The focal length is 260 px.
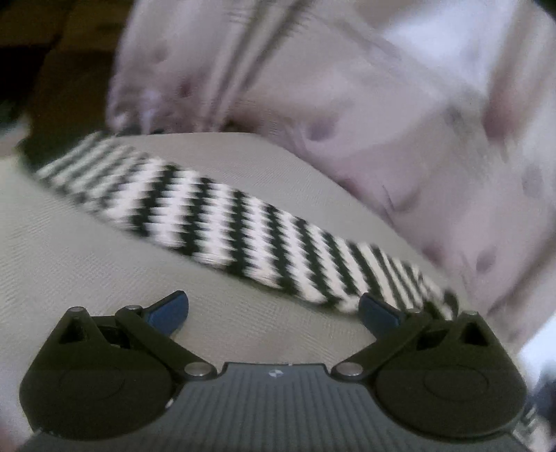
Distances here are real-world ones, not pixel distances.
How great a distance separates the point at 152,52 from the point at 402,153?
726 mm

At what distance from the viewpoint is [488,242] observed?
0.462 m

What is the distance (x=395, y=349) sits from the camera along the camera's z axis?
6.8 centimetres

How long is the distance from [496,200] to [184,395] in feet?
2.072

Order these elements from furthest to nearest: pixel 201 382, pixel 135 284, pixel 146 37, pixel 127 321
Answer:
pixel 146 37 → pixel 135 284 → pixel 127 321 → pixel 201 382

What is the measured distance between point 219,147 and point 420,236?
1.509 ft

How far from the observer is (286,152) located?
1.848ft

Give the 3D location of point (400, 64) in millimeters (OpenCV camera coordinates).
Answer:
(261, -355, 417)

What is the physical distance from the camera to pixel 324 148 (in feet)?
1.819

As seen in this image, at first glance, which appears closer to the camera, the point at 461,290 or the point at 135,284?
the point at 135,284

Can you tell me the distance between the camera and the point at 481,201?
1.388ft

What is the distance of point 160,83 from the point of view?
62.2cm

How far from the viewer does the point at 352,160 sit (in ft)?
1.774

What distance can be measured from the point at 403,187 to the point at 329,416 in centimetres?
54.7

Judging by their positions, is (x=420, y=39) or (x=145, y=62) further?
(x=145, y=62)

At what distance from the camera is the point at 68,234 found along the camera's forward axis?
0.155 metres

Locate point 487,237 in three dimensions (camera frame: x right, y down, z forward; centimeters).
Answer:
(49.3, 1.1, 45.8)

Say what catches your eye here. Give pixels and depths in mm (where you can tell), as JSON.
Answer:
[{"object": "black-and-white striped garment", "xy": [222, 223]}, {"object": "beige cushion", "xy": [87, 257], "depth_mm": 154}]
